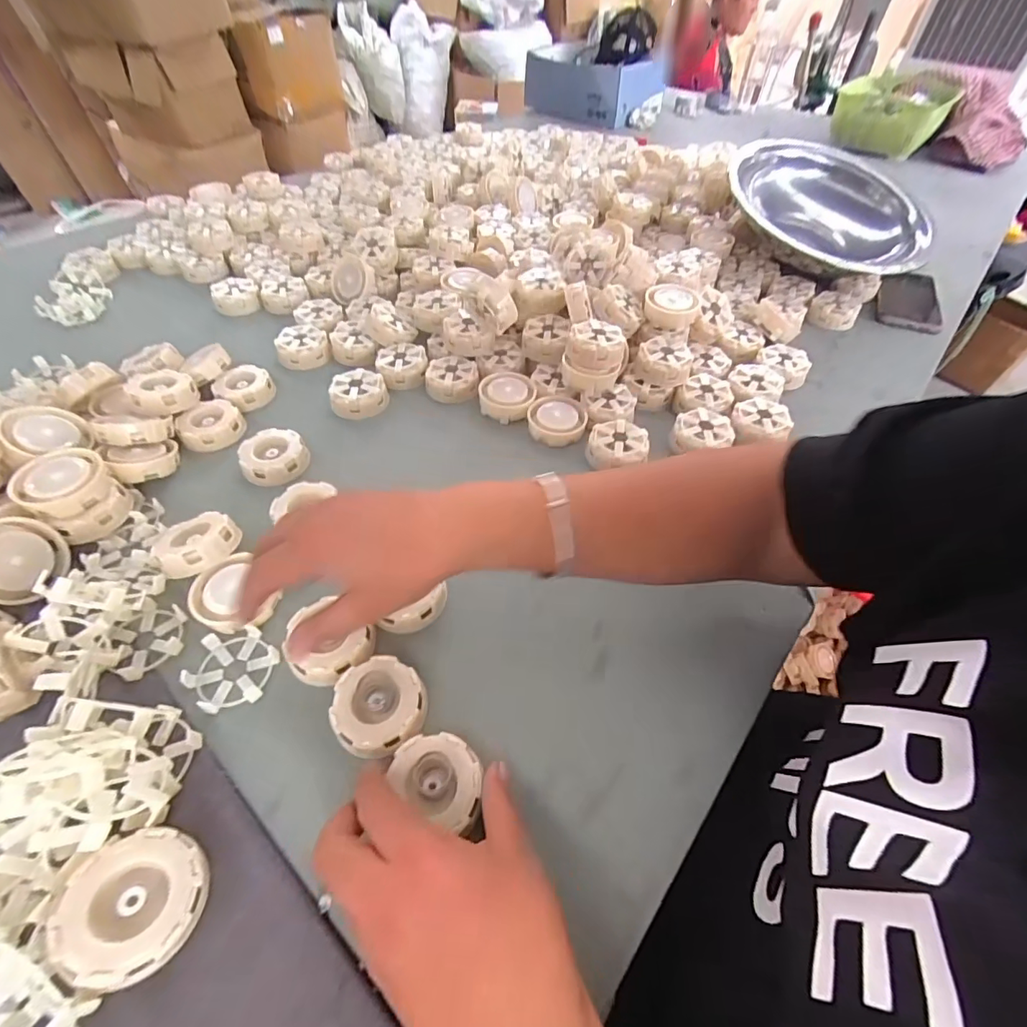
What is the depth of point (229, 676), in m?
0.345
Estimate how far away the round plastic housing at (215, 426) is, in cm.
50.1
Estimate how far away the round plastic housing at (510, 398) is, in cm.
54.4
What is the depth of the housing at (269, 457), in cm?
48.0
